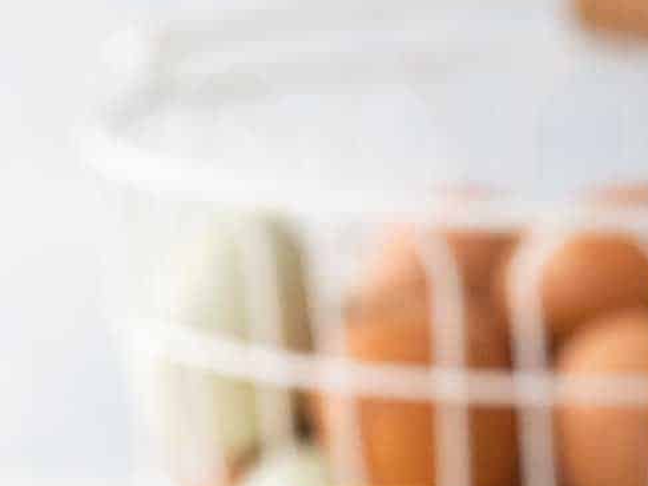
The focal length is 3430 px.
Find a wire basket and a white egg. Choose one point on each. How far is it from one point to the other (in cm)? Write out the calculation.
Wire basket: at (594, 276), depth ~ 82.0 cm
White egg: at (225, 306), depth ~ 83.2 cm
Offset across the image ~ 9.1 cm
Depth offset = 83.2 - 82.0 = 1.2 cm
Total distance = sqrt(offset across the image**2 + depth offset**2) = sqrt(9.1**2 + 1.2**2) = 9.2 cm
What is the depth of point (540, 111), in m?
1.031
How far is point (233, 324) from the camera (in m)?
0.833
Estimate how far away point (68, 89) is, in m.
1.044
